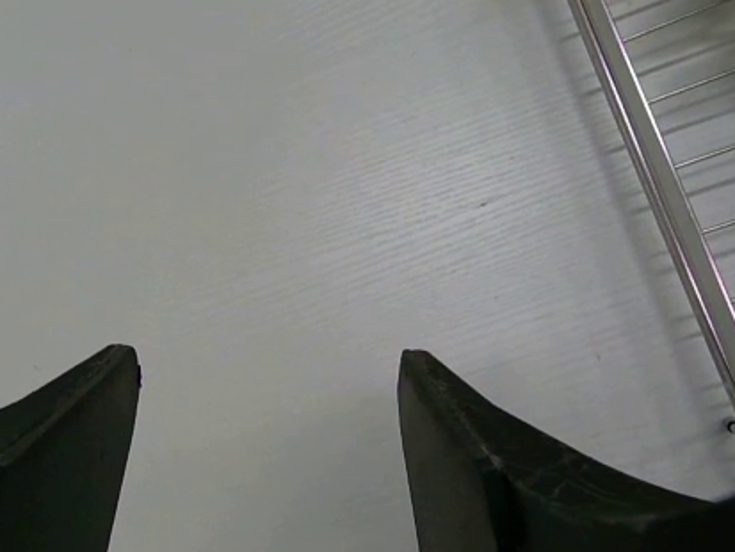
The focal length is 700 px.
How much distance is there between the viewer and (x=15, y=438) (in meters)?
0.088

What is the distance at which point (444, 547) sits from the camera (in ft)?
0.346

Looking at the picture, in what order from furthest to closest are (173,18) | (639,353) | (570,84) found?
(173,18) > (570,84) > (639,353)

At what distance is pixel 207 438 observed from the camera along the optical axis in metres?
0.345

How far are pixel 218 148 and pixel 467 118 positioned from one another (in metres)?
0.129

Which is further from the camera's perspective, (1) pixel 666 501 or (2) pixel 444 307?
(2) pixel 444 307

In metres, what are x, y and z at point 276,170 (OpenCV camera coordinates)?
(-0.047, -0.055, 0.360)

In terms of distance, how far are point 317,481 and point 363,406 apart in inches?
1.67

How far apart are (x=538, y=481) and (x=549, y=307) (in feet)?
0.845

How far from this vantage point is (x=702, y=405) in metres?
0.313

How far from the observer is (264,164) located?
362 mm

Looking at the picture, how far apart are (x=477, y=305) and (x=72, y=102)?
0.254 meters

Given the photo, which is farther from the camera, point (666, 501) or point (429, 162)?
point (429, 162)

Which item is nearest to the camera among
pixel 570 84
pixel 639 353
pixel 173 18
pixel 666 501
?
pixel 666 501

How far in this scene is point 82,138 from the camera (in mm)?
383

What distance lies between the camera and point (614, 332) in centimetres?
32.3

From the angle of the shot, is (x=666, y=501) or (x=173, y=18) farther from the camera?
(x=173, y=18)

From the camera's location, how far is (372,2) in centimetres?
36.6

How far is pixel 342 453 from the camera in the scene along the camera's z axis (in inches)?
13.13

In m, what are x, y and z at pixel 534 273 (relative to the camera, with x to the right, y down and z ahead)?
(0.076, -0.001, 0.332)

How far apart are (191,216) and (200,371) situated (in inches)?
3.23

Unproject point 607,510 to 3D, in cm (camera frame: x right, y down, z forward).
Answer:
(2.2, 2.2, 6.7)

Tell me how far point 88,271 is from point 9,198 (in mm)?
71
